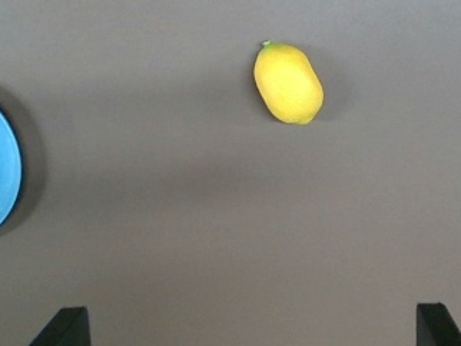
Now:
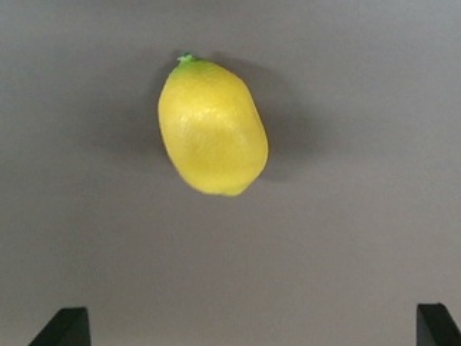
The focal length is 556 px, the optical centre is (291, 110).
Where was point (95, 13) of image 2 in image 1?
[206, 25]
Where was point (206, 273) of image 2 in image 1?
[288, 192]
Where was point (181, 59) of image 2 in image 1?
[264, 43]
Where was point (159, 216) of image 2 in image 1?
[254, 154]
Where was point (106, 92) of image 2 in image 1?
[215, 74]
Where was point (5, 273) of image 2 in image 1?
[152, 210]
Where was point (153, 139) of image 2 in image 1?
[247, 101]
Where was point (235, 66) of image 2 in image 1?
[295, 47]
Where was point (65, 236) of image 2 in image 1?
[192, 177]
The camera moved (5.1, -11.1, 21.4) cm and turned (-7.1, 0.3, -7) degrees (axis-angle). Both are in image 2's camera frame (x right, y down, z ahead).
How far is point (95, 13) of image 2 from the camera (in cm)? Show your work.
In image 1: (206, 25)
Lens distortion: small
With the camera's turn undone = (206, 25) rotated by (7.1, -0.3, 7) degrees = (216, -58)
Shift in x = 216 - 95 = 121 px
Pixels from centre = 216 - 291 = -75 px
Depth = (focal length * move right - pixels from centre * move ahead) / shift = (556 * 5.1 - (-75) * 21.4) / 121 = (2835.6 - (-1605)) / 121 = 4440.6 / 121 = 36.7 cm
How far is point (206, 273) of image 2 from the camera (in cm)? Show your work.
In image 1: (288, 192)
Lens distortion: small
With the camera's turn undone = (288, 192) rotated by (7.1, -0.3, 7) degrees = (279, 122)
Shift in y = 122 - 273 = -151 px
Pixels from centre = 122 - 110 = 12 px
Depth = (focal length * move down - pixels from centre * move ahead) / shift = (556 * (-11.1) - 12 * 21.4) / (-151) = (-6171.6 - 256.8) / (-151) = -6428.4 / (-151) = 42.6 cm
